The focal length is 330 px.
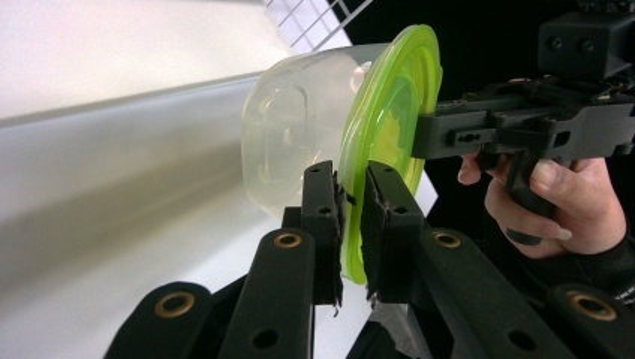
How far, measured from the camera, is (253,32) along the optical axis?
0.326m

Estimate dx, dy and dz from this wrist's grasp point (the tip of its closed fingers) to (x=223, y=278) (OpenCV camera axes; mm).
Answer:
(-74, 61, 109)

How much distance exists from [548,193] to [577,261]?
0.096m

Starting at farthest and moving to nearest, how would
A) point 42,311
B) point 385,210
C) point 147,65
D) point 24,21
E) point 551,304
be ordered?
point 147,65 → point 24,21 → point 42,311 → point 385,210 → point 551,304

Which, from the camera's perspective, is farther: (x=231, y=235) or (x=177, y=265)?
(x=231, y=235)

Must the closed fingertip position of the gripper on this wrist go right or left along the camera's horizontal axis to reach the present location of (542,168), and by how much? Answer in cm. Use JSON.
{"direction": "right", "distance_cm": 12.7}

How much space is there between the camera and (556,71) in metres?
0.212

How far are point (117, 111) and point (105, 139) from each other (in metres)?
0.024

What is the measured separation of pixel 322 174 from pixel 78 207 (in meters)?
0.152

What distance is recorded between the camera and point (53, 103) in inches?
6.95

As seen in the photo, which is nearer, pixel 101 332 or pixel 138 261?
pixel 101 332

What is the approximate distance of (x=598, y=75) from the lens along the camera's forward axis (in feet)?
0.614

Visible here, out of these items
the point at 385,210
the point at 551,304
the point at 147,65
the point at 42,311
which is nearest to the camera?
the point at 551,304

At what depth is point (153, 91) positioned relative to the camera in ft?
0.736

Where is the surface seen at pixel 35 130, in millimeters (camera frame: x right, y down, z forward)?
(-155, -27, 177)

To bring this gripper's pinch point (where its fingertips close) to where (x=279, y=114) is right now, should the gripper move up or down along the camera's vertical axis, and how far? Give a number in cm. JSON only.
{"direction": "up", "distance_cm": 4.1}

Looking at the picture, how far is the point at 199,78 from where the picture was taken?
256 mm

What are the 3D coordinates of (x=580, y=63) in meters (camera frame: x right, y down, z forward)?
(0.159, -0.070, 0.195)

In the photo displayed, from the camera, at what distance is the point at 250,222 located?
256mm

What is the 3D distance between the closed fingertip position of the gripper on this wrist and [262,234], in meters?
0.160

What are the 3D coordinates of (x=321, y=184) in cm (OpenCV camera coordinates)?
(0.1, 0.1, 9.7)

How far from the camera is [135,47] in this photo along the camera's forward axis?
22.5 centimetres

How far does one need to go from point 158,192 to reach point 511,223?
25.6 cm

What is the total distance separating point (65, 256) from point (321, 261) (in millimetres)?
158

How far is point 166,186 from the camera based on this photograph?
0.219 metres

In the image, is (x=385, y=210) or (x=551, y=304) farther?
(x=385, y=210)

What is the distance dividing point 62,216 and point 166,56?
0.441 ft
